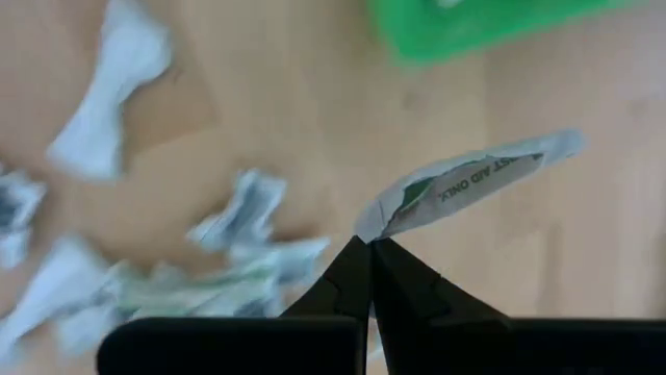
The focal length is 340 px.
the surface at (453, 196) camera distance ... 10.8 cm.
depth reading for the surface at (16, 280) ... 17.8 cm.
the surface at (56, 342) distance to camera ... 19.3 cm.
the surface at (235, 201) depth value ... 18.2 cm.
